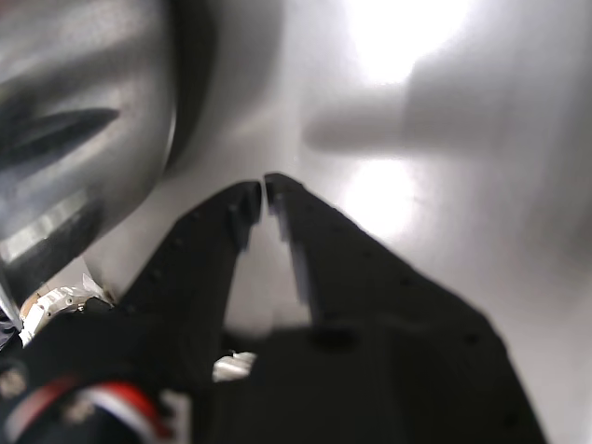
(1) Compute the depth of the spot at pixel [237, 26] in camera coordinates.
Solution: approx. 11.9cm
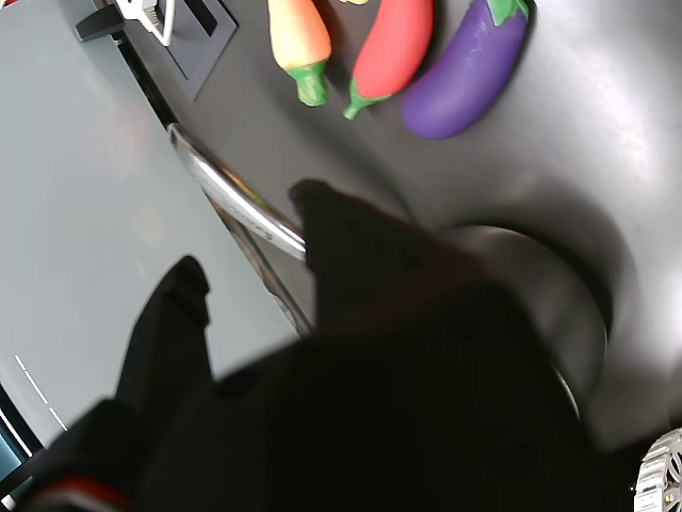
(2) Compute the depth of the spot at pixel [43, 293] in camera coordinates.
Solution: approx. 46.5cm
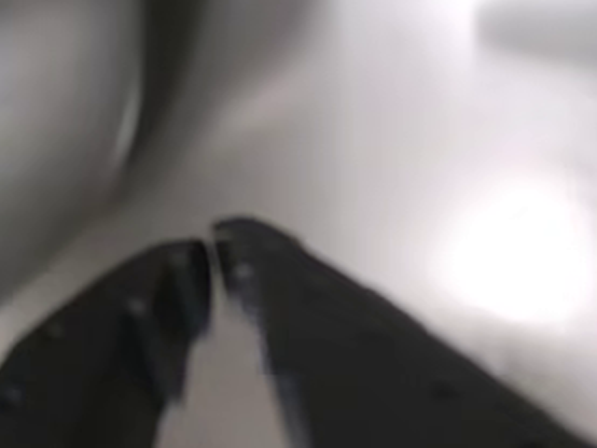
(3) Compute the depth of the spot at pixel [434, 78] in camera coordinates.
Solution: approx. 16.9cm
